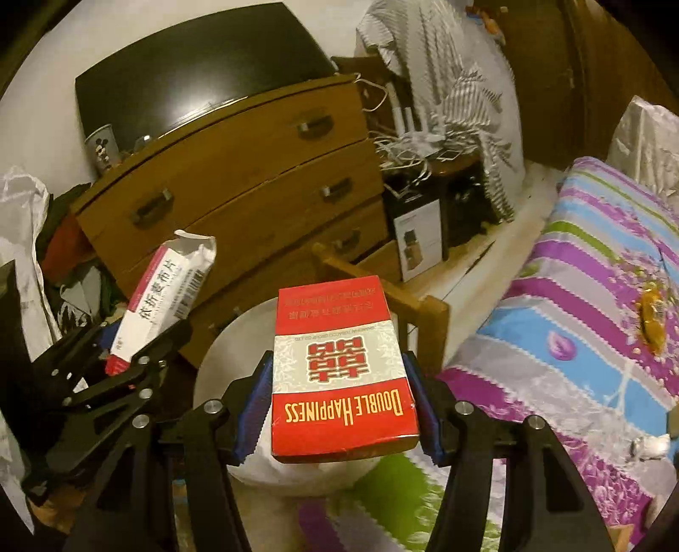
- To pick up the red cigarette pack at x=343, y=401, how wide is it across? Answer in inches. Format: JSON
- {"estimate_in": 2.0}
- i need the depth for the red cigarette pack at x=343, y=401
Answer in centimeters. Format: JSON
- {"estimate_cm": 8.8}
